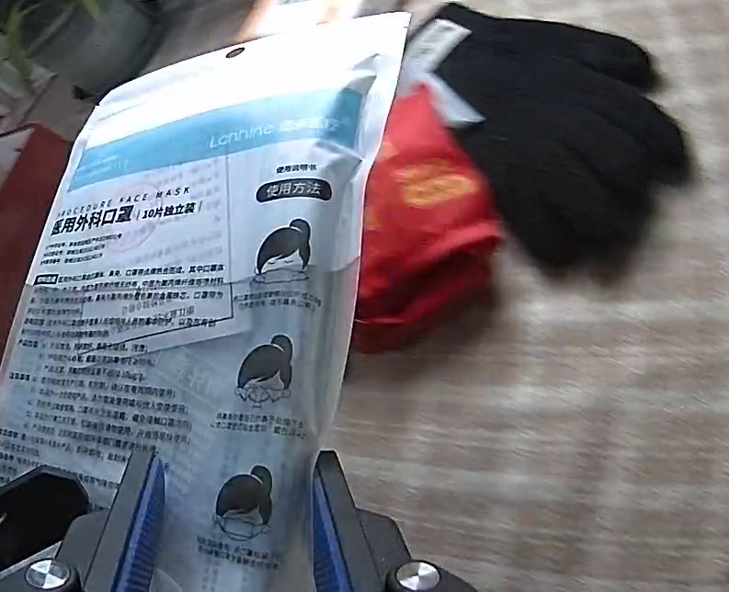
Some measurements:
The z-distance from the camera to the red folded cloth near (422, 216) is 25.5 centimetres.
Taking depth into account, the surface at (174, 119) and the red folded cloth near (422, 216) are 13.4 centimetres apart.
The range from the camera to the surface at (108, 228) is 13.8 centimetres.
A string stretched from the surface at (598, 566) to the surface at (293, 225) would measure 17.3 centimetres.
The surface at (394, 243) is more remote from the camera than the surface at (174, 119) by 10.9 centimetres.
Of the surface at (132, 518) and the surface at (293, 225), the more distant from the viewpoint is the surface at (293, 225).
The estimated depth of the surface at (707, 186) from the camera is 22.6 centimetres.
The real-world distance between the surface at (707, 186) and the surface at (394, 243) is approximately 15.4 centimetres.
